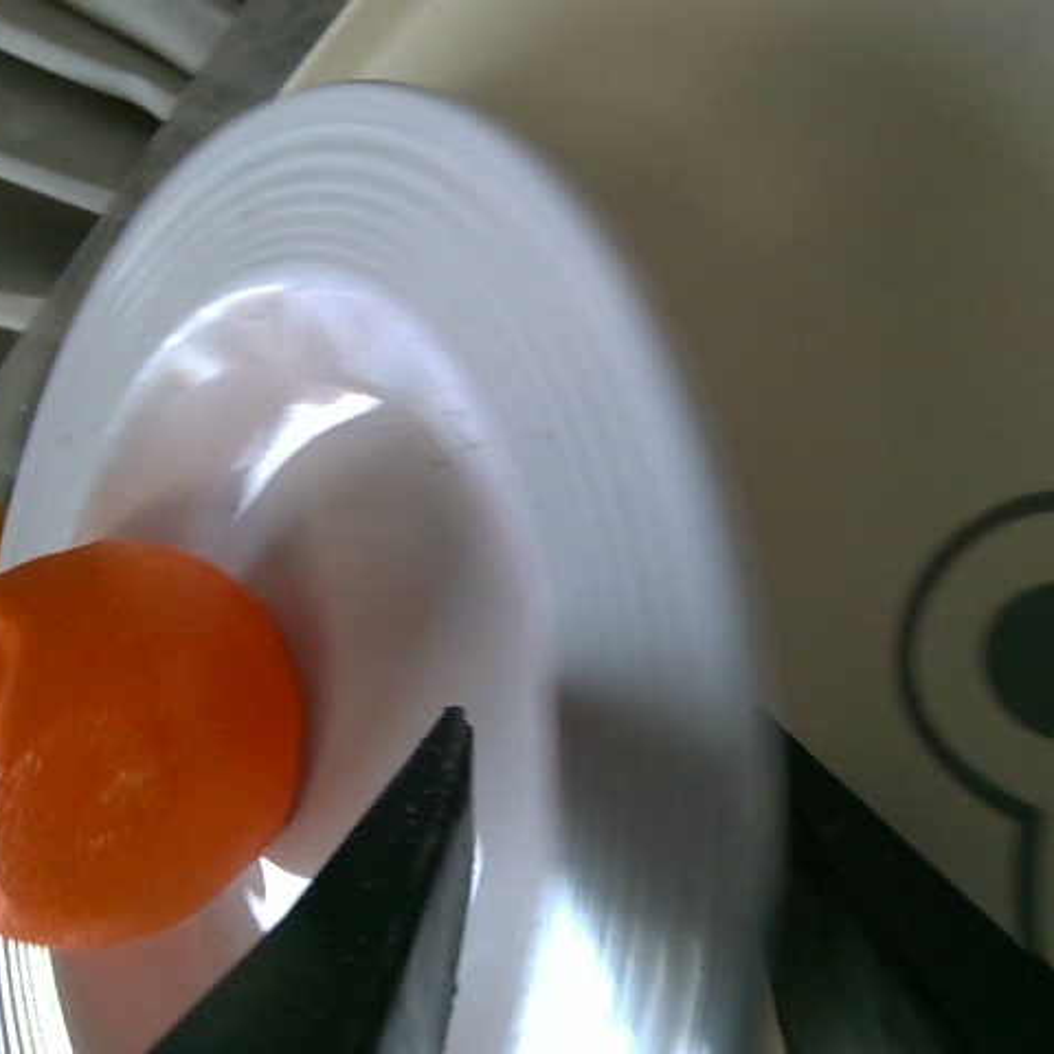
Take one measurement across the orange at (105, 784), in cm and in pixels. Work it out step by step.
True size ≈ 7.1 cm
Opposite edges: (105, 541), (105, 943)
Size in the image = 943 - 541 = 402 px
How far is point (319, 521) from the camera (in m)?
0.177
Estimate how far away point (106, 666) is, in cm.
14.4
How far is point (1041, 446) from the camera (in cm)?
9.2
